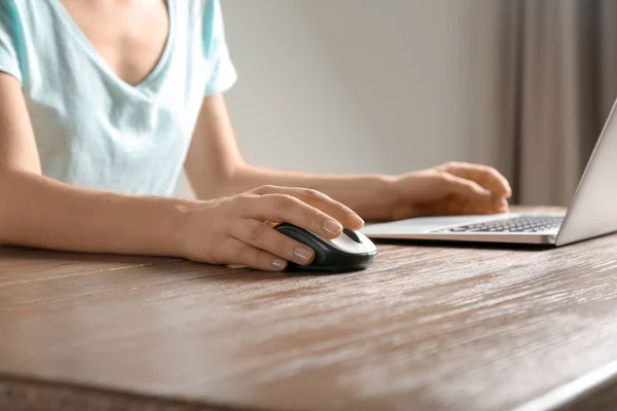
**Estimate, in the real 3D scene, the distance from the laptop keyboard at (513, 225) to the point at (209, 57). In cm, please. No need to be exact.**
Approximately 69cm.

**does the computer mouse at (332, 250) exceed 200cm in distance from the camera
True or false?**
False.

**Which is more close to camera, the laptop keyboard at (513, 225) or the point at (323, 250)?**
The point at (323, 250).

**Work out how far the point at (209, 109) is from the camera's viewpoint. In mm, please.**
Approximately 1918mm.

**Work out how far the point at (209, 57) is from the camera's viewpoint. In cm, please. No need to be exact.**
Approximately 193cm.

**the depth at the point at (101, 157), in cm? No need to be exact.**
Approximately 171cm.

